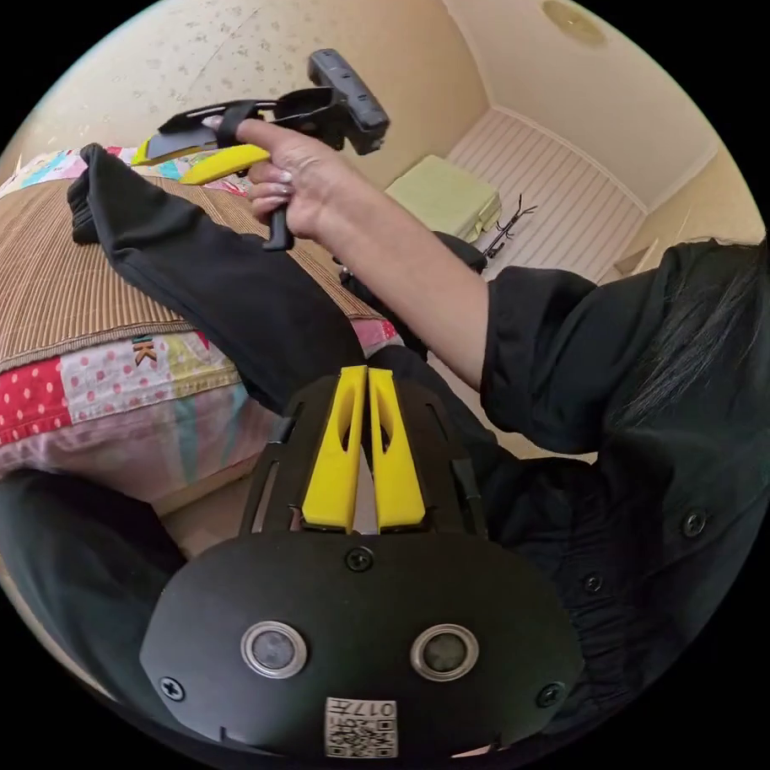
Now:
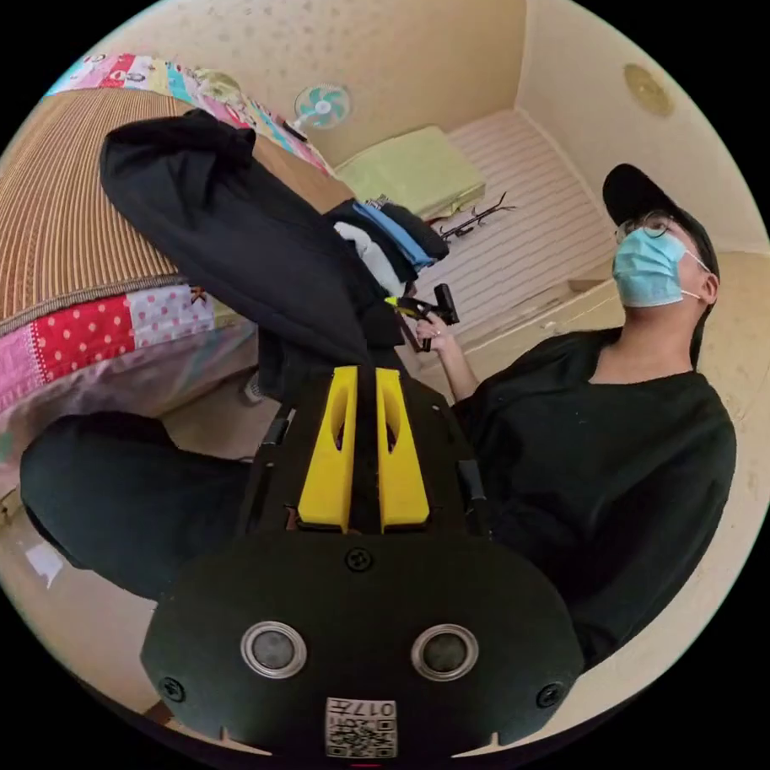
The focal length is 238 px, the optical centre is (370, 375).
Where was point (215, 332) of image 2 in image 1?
[181, 403]
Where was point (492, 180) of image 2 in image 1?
[503, 188]
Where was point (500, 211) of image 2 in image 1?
[523, 216]
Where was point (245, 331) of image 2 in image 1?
[232, 400]
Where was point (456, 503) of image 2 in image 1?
on the gripper
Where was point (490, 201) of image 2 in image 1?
[510, 210]
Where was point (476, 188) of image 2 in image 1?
[492, 201]
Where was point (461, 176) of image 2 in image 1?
[473, 194]
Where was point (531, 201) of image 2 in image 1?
[548, 195]
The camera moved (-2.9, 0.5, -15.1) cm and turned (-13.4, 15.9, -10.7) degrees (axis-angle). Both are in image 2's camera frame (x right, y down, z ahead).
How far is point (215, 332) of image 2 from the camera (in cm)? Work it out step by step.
In image 1: (181, 403)
Lens distortion: too large to triangulate
Estimated depth ≈ 29.6 cm
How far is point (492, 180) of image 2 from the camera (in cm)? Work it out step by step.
In image 1: (503, 188)
Lens distortion: too large to triangulate
Estimated depth ≈ 170.9 cm
